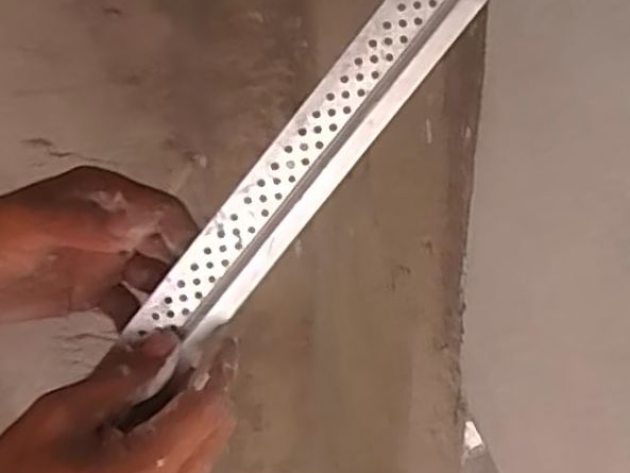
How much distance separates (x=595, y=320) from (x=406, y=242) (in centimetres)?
32.2

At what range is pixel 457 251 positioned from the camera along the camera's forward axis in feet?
1.654

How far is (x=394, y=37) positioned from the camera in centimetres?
34.4

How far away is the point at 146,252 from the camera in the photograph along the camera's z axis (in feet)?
1.371

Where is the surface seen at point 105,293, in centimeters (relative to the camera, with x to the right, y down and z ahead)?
(-11.5, 3.1, 42.7)

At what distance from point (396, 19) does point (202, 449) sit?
0.222 m

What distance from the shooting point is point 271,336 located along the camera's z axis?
121.1cm

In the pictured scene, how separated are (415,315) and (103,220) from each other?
33.3 cm

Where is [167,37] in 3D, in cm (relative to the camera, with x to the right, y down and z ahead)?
(-19.7, -27.4, 100.8)

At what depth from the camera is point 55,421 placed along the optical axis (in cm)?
33.7

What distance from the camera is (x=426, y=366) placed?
605 mm

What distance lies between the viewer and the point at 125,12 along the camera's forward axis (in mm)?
986

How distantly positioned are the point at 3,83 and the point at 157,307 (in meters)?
0.747

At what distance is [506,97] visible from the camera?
386 mm

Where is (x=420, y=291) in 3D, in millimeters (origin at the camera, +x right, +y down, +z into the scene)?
(91, 45, 607)

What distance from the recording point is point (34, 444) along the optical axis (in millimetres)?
333

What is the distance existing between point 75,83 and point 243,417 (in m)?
0.637
